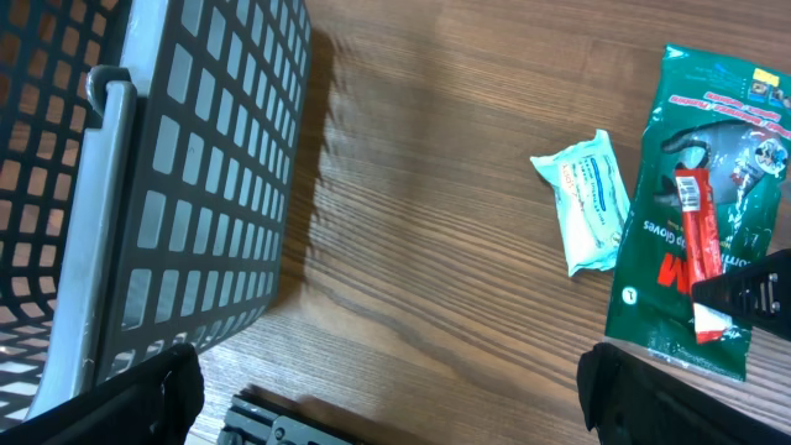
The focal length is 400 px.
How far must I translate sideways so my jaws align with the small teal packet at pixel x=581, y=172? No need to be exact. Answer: 17 cm right
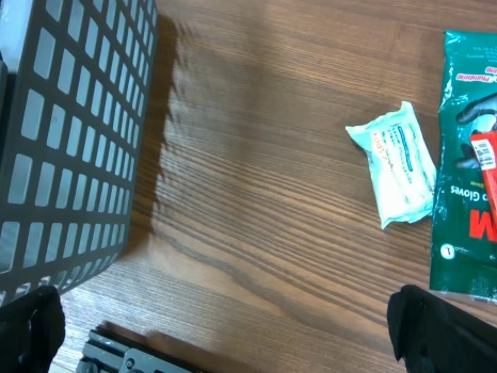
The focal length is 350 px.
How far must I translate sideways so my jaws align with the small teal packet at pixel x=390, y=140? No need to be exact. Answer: 17 cm right
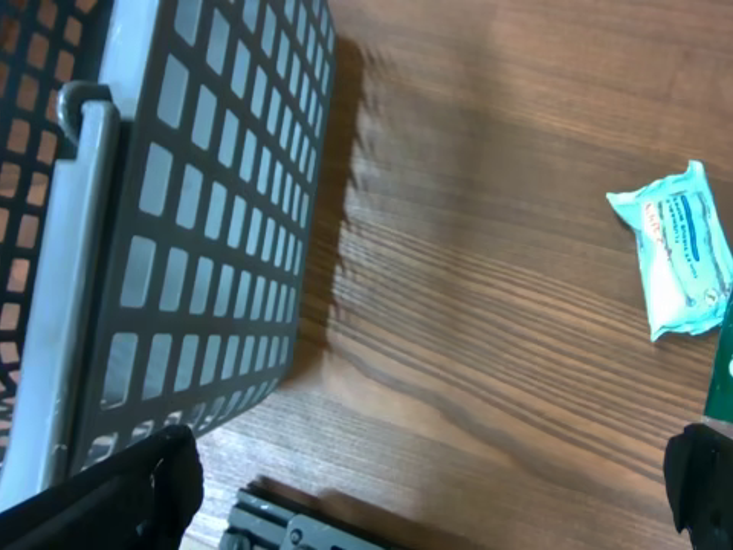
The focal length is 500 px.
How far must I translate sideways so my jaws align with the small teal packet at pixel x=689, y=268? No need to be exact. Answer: 18 cm right
